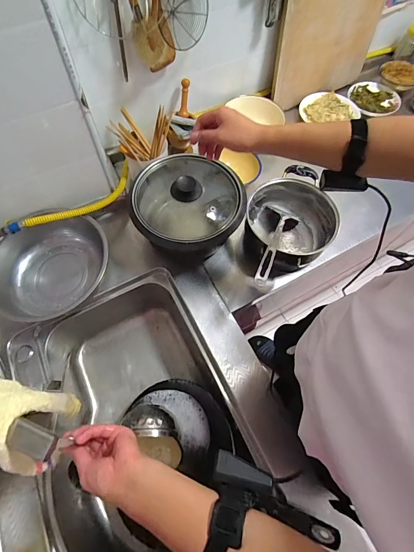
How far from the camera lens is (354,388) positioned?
0.392 m

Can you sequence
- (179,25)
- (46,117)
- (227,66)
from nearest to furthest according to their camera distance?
(46,117), (179,25), (227,66)

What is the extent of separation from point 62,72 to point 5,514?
807mm

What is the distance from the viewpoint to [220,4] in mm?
674

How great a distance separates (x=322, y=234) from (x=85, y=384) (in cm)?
74.4

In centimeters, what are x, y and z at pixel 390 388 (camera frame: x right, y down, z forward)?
(17.7, 10.4, 34.2)

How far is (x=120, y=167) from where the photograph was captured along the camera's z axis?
956 millimetres

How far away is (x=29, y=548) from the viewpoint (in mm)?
637

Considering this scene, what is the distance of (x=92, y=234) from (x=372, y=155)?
0.634 metres

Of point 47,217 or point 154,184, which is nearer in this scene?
point 47,217

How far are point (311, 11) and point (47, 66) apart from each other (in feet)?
2.361

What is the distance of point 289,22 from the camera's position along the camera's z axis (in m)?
0.780

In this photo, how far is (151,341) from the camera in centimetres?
95.5

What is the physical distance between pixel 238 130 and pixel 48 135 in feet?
1.337

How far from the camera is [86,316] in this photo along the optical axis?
0.857 m

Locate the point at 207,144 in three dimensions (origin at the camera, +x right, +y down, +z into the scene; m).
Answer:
(0.000, -0.234, 0.537)

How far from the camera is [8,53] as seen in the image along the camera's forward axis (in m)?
0.460

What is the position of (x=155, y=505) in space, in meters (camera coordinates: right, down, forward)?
(-0.063, 0.263, 0.424)

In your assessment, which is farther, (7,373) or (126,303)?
(126,303)

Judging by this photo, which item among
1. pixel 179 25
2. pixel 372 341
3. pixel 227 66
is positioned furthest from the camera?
pixel 227 66

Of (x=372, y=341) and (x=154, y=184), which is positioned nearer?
(x=372, y=341)

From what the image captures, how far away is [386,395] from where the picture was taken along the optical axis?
342 millimetres

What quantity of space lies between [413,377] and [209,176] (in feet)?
2.118
